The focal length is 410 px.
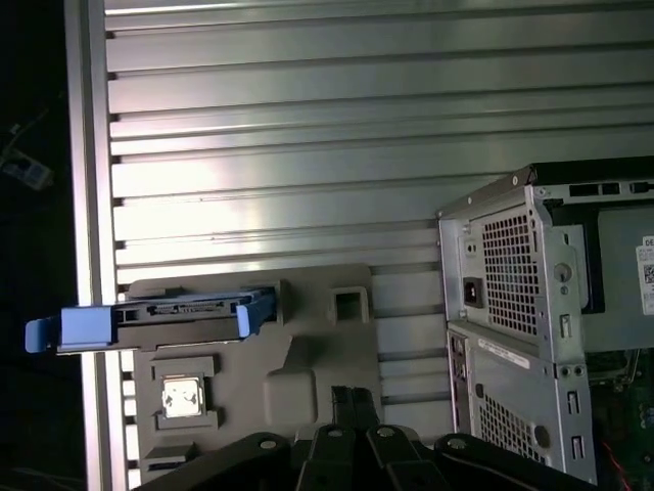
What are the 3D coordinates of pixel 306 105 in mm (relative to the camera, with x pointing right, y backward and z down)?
(-20, -381, -137)

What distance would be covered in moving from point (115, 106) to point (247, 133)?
12.6 centimetres

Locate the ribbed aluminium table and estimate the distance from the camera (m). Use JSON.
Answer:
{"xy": [307, 154], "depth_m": 0.379}

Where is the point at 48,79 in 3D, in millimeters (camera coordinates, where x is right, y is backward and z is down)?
(-845, -1213, -520)

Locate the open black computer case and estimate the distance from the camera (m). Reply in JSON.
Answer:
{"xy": [510, 308], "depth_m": 0.273}

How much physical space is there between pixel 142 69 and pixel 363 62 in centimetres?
20.9

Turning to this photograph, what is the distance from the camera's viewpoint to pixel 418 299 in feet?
1.23

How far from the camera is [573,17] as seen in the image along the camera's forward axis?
0.39 m

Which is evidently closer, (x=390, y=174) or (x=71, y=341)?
(x=71, y=341)

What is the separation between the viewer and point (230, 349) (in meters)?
0.36

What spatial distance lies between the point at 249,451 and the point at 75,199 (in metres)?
0.36

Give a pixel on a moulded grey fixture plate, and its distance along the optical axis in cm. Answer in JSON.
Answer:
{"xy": [307, 338], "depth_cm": 36.5}

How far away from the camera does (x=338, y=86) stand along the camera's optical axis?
0.38 metres

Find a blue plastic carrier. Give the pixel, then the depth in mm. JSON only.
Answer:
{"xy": [91, 325], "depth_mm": 210}

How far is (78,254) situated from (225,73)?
0.22m

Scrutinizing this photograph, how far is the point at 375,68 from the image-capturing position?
0.38 metres

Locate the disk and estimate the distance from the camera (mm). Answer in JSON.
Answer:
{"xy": [184, 308], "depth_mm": 217}

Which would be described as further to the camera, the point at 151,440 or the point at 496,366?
the point at 151,440

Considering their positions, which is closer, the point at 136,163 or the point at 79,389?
the point at 136,163

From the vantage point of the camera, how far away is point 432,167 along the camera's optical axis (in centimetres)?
38.1

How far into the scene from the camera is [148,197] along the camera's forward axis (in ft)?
1.23

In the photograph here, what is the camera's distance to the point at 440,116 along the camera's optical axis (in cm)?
38.3
